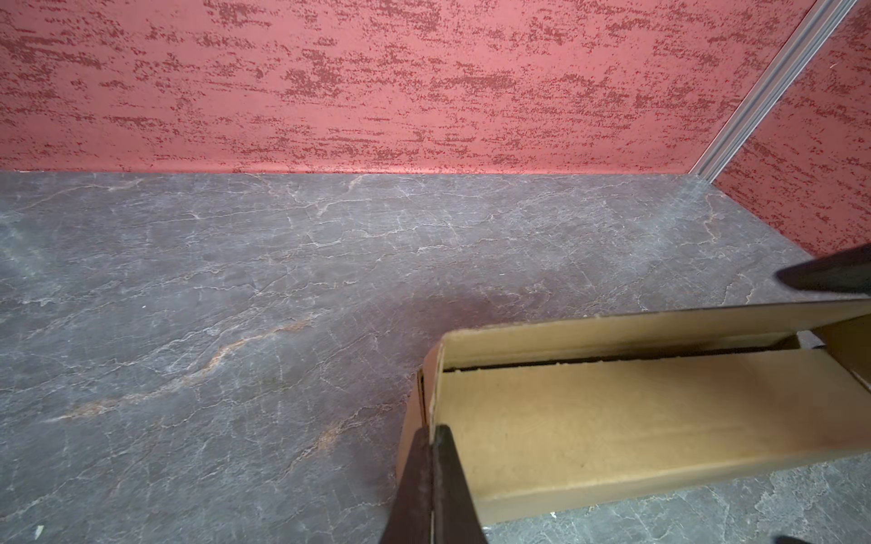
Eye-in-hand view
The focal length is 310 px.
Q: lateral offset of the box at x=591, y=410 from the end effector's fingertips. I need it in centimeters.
Around 5.6 cm to the right.

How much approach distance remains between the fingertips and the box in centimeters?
The box is 1.2 cm ahead.

